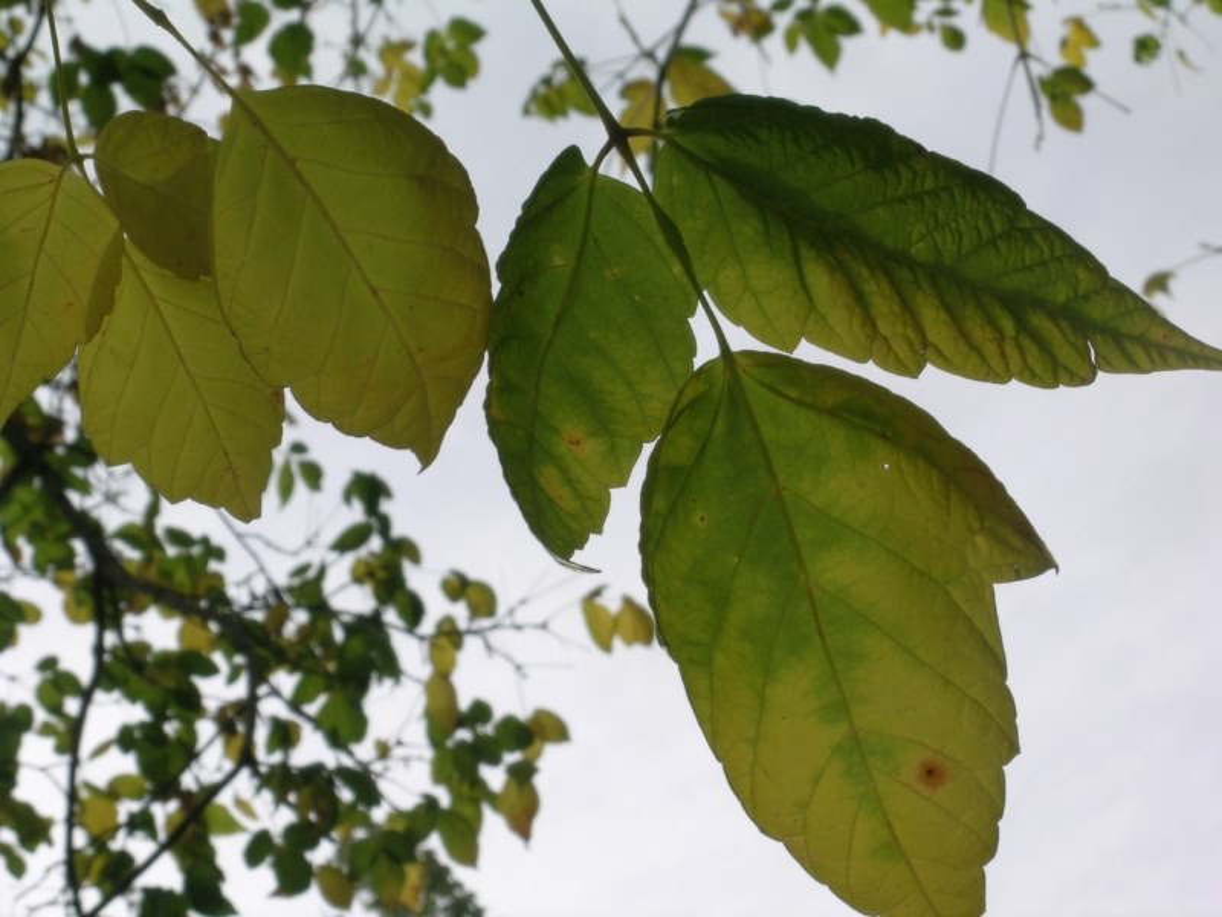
What's the real length of the yellow leaflet @ <177, 395>, longest dimension?
A. 19 millimeters
B. 35 millimeters
C. 62 millimeters
C
What distance is the green leaf @ <582, 347> from the camera at?
A. 332 millimeters
B. 509 millimeters
C. 782 millimeters
A
What would you say the width of the green leaf @ <582, 347> is?
A. 38 millimeters
B. 65 millimeters
A
How long is the green leaf @ <582, 347> please?
A. 41 millimeters
B. 223 millimeters
C. 72 millimeters
D. 127 millimeters
C
Tell me if the yellow leaflet @ <177, 395> would slide into a 70 millimeters opening without touching the sides.
A. No
B. Yes
B
